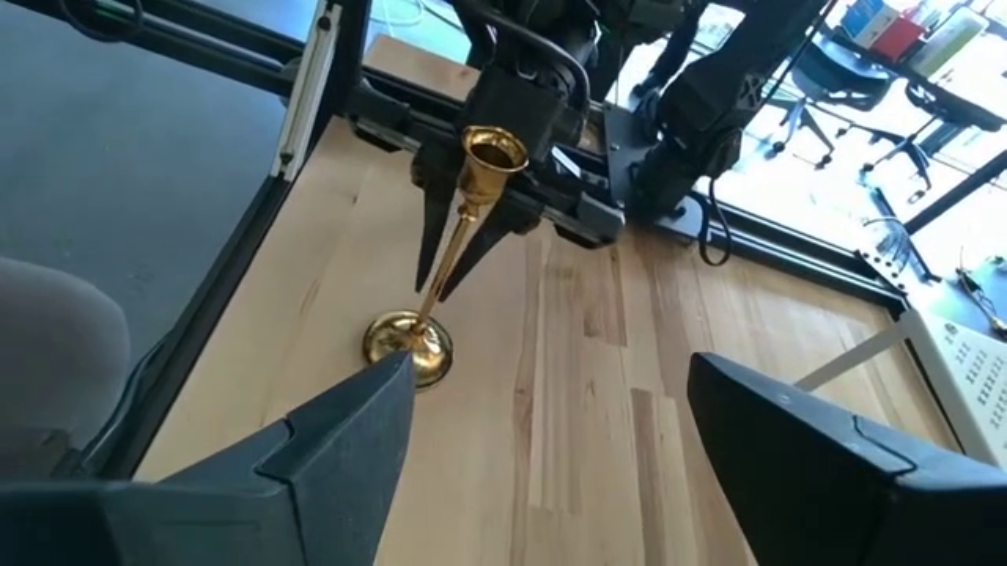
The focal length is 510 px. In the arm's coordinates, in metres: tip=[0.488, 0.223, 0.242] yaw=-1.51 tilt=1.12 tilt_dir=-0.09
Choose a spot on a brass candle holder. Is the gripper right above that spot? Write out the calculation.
Brass candle holder: at (403, 329)
Spot straight below the gripper: below the picture
Offset right in the picture ≈ -0.026 m
Offset up in the picture ≈ 0.174 m
Picture right, in the arm's axes = (cos(yaw), sin(yaw)) = (cos(-1.51), sin(-1.51)) = (0.061, -0.998)
Picture up, in the arm's axes = (-sin(yaw), cos(yaw)) = (0.998, 0.061)
Move = offset right × picture right + offset up × picture up = -0.026 × (0.061, -0.998) + 0.174 × (0.998, 0.061) = (0.172, 0.037) m
Target = tip + move = (0.488, 0.223) + (0.172, 0.037) = (0.660, 0.260) m
Length of the move = √(0.172² + 0.037²) = 0.176 m
Lined up (within 0.02 m)? 0.176 ≥ 0.02, so no
